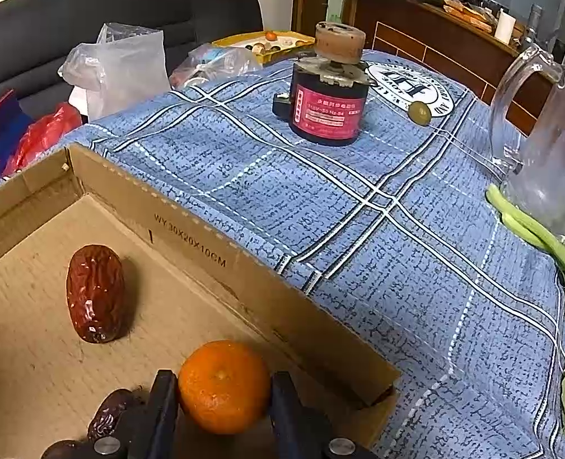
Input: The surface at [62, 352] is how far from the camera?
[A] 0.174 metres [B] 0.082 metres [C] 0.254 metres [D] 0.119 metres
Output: [D] 0.119 metres
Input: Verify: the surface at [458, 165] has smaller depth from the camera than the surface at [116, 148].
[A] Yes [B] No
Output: [B] No
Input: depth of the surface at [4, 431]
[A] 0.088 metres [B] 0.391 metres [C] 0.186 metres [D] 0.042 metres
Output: [A] 0.088 metres
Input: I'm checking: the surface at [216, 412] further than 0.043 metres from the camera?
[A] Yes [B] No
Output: [A] Yes
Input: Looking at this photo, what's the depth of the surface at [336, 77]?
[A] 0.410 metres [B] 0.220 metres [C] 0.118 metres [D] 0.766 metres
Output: [B] 0.220 metres
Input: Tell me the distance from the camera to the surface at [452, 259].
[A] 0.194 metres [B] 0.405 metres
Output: [A] 0.194 metres
